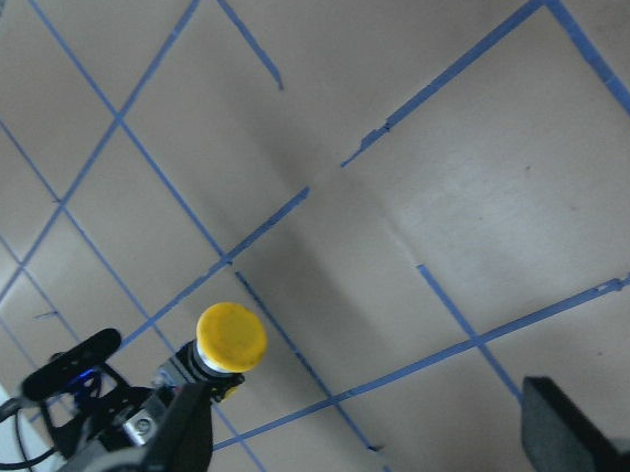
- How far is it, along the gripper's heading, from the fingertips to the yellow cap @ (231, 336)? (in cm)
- ~28.4 cm
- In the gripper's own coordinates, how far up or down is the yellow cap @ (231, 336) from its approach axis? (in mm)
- 89 mm down
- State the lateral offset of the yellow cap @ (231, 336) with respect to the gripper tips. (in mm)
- 96 mm to the left
